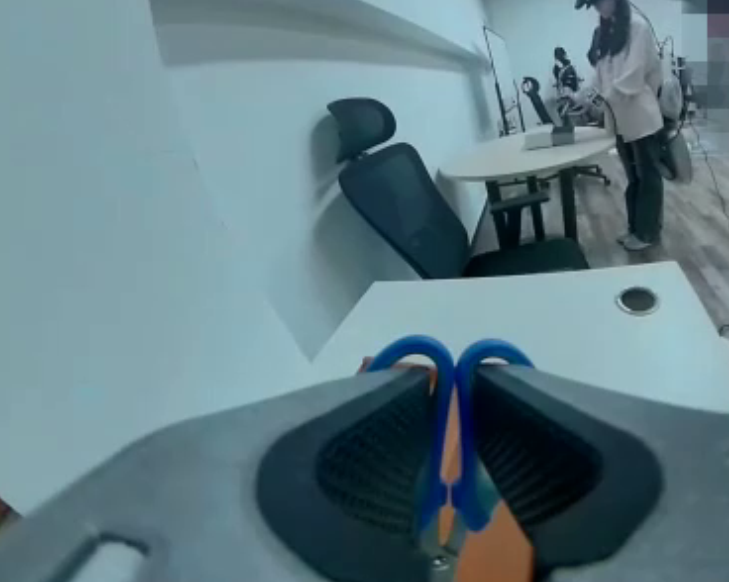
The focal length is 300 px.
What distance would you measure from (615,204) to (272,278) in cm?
237.5

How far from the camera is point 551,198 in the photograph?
216.8 centimetres

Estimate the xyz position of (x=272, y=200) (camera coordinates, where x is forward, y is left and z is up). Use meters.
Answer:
(0.706, 0.227, 0.207)

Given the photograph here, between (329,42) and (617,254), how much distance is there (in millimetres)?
1826

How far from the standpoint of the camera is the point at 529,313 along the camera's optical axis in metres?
0.42

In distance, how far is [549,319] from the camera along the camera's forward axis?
1.273ft

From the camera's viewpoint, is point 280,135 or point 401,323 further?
point 280,135

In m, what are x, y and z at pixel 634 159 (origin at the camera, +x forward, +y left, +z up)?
(1.051, -1.435, 0.666)

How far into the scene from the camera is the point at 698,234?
1028mm

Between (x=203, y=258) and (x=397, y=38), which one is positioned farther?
(x=397, y=38)

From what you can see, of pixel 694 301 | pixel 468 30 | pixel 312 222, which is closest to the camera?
pixel 694 301

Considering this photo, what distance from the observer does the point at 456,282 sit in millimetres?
566

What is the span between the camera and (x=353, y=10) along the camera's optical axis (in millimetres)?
738

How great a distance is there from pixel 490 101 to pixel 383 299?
3.48m

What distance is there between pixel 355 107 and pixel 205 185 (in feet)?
2.09

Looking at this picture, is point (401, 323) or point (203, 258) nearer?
point (203, 258)

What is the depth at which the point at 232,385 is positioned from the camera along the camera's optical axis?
0.43m

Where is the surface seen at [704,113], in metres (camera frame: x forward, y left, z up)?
(1.686, -4.184, 2.068)

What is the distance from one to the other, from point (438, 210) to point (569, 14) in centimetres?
476.3

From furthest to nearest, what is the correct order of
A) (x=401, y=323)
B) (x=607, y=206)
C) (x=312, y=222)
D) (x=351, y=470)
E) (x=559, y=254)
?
(x=607, y=206) > (x=559, y=254) > (x=312, y=222) > (x=401, y=323) > (x=351, y=470)

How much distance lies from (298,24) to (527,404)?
103.9 cm

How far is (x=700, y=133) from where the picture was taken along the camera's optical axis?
164.9 cm

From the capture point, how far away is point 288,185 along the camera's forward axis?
0.74 meters
